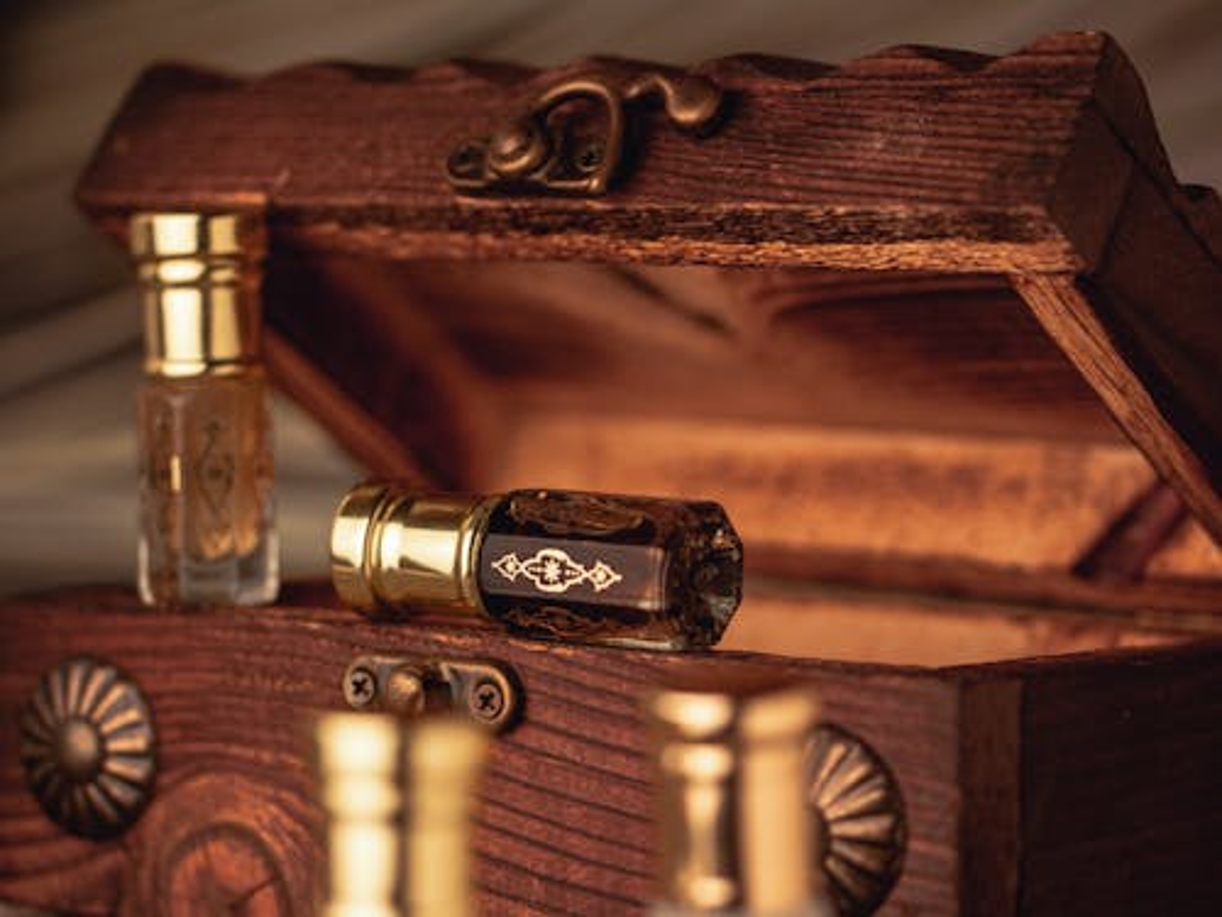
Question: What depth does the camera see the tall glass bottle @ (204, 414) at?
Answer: 56.1 cm

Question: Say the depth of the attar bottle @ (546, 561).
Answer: 51.5 cm

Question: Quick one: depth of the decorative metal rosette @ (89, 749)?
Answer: 56.1 cm

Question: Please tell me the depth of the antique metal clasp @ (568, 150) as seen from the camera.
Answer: 52.5 cm

